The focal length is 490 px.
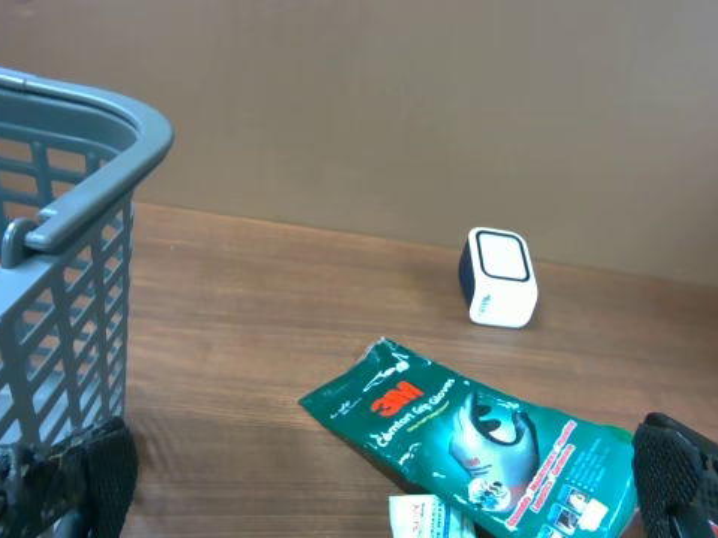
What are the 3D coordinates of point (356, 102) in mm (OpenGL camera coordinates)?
(-2, 229, -670)

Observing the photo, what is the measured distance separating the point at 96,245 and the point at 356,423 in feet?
0.959

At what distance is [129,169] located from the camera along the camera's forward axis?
9.66 inches

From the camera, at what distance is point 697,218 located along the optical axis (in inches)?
30.28

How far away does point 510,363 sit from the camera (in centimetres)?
59.2

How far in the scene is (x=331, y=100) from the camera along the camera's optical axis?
2.195ft

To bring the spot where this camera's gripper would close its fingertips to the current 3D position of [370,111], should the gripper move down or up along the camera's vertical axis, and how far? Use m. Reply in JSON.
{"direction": "up", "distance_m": 0.254}

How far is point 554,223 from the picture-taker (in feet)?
2.547

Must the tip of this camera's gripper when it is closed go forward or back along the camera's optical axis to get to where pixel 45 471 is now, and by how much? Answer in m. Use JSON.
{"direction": "back", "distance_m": 0.020}

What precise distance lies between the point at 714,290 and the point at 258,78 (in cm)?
85.4

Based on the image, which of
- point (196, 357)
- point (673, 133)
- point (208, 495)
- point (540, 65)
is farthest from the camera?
point (673, 133)

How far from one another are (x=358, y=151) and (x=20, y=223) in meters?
0.566

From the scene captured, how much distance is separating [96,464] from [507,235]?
657 mm

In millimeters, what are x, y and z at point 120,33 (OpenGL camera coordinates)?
(-298, 296, -624)

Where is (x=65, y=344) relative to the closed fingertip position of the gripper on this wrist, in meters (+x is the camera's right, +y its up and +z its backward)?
(-0.150, -0.003, -0.153)

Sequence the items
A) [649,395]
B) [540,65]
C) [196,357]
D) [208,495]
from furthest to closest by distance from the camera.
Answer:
[540,65] > [649,395] > [196,357] > [208,495]

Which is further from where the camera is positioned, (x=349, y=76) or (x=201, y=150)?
(x=201, y=150)

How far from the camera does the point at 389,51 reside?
63.2 centimetres

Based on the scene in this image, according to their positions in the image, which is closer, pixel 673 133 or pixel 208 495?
pixel 208 495

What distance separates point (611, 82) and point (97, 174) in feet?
2.175

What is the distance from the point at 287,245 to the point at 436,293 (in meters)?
0.229

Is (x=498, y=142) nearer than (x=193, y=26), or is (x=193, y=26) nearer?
(x=193, y=26)

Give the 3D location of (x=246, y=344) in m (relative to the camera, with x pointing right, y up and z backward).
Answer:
(-0.124, -0.084, -0.547)

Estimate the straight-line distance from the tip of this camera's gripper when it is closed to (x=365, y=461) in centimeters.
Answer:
38.1

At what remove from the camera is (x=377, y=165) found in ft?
2.370

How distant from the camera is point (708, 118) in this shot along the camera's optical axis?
67.5 cm

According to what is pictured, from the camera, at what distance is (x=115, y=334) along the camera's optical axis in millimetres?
317
